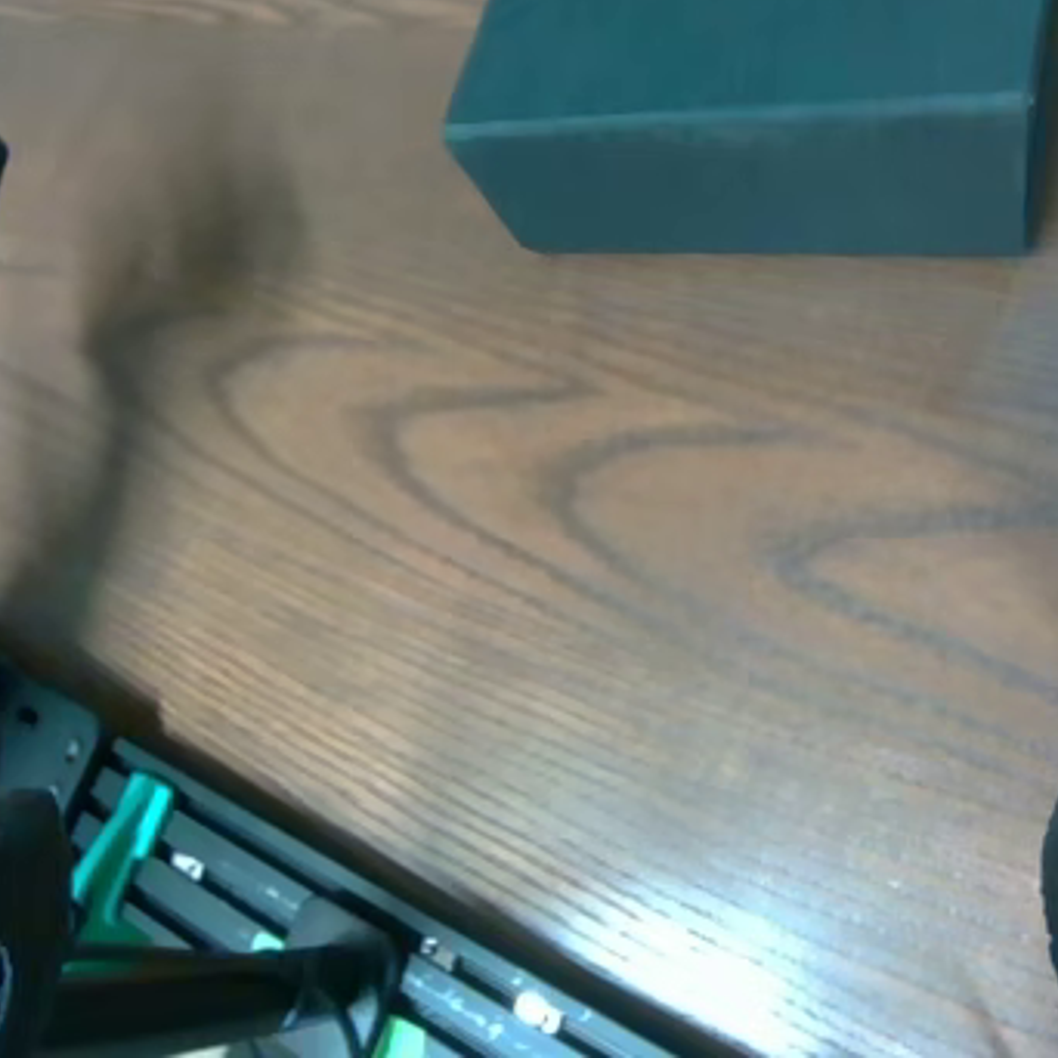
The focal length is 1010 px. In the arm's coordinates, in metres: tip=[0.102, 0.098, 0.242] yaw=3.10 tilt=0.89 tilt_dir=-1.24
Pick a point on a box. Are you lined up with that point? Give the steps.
Box: pixel (731, 97)
Where the gripper would land if it went straight down: (879, 891)
Offset right in the image ≈ -0.009 m
Offset up in the image ≈ 0.239 m
Image right, in the arm's axes = (cos(yaw), sin(yaw)) = (cos(3.10), sin(3.10)) = (-0.999, 0.042)
Image up, in the arm's axes = (-sin(yaw), cos(yaw)) = (-0.042, -0.999)
Move = offset right * image right + offset up * image up = -0.009 * (-0.999, 0.042) + 0.239 * (-0.042, -0.999) = (-0.001, -0.239) m
Goal = tip + move = (0.102, 0.098) + (-0.001, -0.239) = (0.101, -0.141) m
Length of the move = sqrt((-0.001)^2 + (-0.239)^2) = 0.239 m
Lined up (within 0.02 m)? 0.239 >= 0.02, so no
